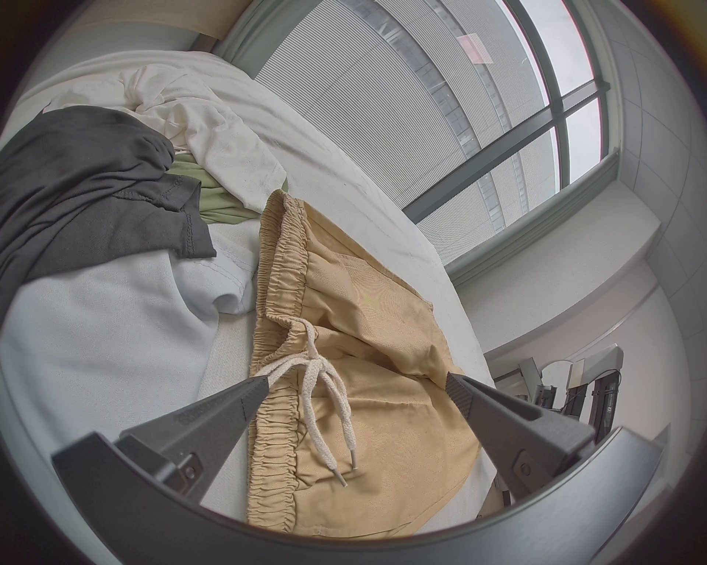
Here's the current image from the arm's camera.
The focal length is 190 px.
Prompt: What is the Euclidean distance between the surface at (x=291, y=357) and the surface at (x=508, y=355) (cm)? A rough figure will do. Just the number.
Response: 272

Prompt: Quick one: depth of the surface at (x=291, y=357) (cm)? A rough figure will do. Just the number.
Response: 13

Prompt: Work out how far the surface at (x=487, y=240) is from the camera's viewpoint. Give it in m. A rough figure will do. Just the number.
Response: 1.54

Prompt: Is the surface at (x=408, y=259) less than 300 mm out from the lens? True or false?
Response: False.

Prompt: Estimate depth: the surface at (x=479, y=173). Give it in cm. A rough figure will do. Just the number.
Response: 105

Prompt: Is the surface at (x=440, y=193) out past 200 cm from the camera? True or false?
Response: False.

